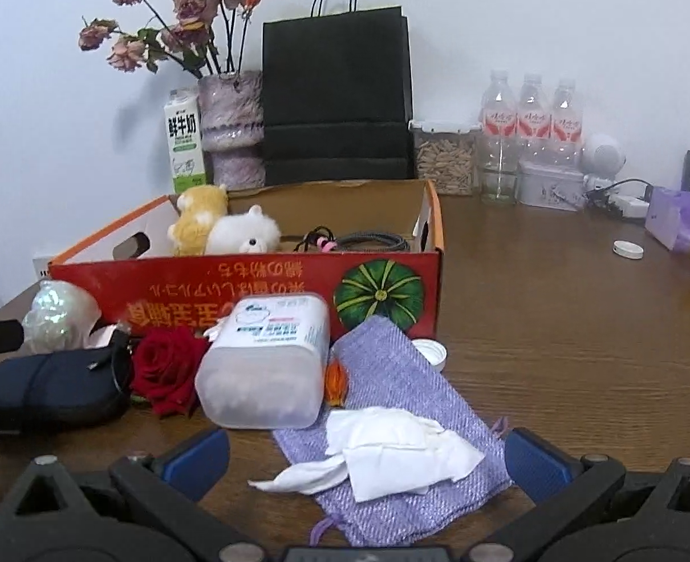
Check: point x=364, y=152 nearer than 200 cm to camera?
Yes
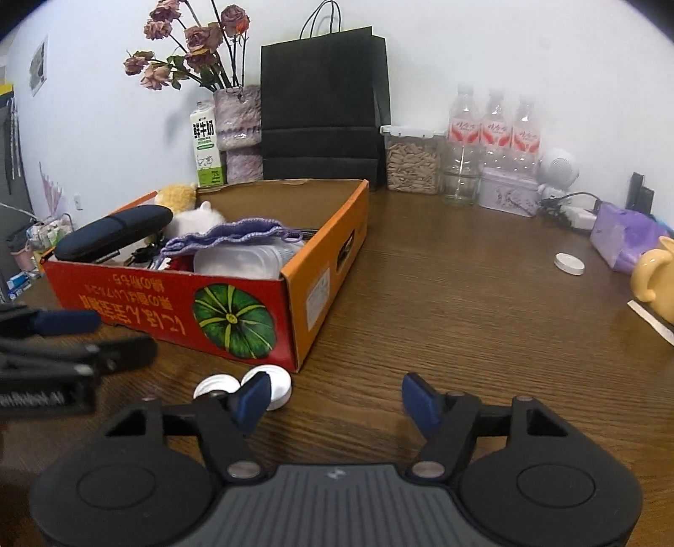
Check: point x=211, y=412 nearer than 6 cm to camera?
No
